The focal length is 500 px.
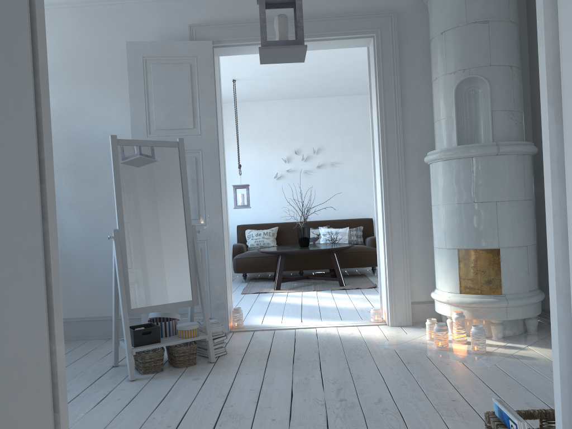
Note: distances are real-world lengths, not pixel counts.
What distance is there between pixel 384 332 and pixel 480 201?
1.20 meters

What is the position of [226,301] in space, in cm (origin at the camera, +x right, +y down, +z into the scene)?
(-49, 64, 404)

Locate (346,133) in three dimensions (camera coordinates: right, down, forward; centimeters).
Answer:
(96, -145, 795)

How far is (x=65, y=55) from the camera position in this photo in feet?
13.3

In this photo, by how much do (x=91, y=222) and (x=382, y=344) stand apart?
2504mm

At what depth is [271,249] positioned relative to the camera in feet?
21.6

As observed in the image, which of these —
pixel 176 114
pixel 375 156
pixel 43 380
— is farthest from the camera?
pixel 375 156

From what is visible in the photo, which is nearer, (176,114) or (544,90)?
(544,90)

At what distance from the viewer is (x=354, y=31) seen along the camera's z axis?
3.93 metres

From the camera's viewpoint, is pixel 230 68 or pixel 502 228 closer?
pixel 502 228

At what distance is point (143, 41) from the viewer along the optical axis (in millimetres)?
4042

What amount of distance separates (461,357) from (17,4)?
2.87 m

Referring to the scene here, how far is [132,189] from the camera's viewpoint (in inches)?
125

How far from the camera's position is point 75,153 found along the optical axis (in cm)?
408

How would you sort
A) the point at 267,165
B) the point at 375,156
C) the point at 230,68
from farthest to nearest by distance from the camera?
the point at 267,165 > the point at 230,68 > the point at 375,156

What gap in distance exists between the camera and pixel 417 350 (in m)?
3.24

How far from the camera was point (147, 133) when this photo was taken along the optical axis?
3.88 m

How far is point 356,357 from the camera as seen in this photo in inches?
124

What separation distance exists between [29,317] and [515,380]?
2394 mm

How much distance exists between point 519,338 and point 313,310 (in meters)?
1.95

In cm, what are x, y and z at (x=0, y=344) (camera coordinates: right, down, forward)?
(-60, 26, 104)

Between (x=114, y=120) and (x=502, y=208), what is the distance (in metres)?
3.04

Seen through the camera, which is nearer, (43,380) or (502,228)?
(43,380)
